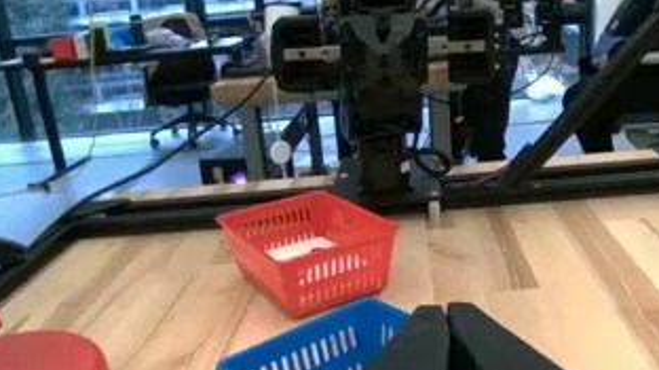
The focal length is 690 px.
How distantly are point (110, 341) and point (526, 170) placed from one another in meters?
0.48

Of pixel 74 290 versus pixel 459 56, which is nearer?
pixel 459 56

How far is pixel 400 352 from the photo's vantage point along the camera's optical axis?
8.4 cm

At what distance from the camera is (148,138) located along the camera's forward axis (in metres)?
4.07

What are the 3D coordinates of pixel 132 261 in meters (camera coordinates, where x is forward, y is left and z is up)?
(0.717, 0.200, -0.079)

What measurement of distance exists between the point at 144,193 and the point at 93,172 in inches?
116.96

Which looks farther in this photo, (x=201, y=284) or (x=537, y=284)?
(x=201, y=284)

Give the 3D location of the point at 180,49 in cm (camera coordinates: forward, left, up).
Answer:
(358.1, 74.5, 68.2)

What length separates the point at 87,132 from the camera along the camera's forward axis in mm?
4092

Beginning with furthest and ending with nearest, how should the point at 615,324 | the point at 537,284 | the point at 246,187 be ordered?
the point at 246,187 → the point at 537,284 → the point at 615,324

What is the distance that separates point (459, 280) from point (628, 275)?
0.465ft

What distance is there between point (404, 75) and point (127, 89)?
369.1cm

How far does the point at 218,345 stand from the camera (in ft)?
1.71

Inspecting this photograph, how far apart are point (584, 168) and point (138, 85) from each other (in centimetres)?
353.9

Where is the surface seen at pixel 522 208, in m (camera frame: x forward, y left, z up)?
(0.745, -0.216, -0.026)

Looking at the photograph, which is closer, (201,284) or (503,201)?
(201,284)

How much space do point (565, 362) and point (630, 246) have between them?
0.21m

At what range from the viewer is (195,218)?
79.8cm

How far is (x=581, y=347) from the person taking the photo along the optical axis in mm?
456

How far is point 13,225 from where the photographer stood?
3067 millimetres

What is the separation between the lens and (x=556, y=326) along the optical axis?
0.49 meters

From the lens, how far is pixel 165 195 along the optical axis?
0.89 meters

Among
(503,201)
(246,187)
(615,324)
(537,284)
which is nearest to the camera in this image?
(615,324)
